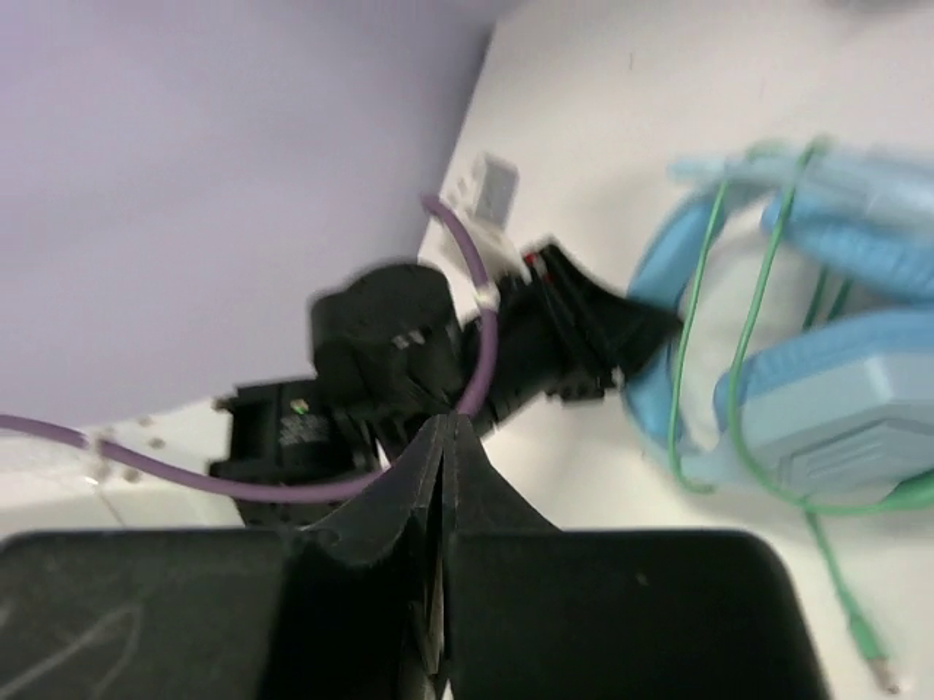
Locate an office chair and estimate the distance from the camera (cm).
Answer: No office chair in view, so I can't say.
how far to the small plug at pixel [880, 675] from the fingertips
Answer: around 25.4 centimeters
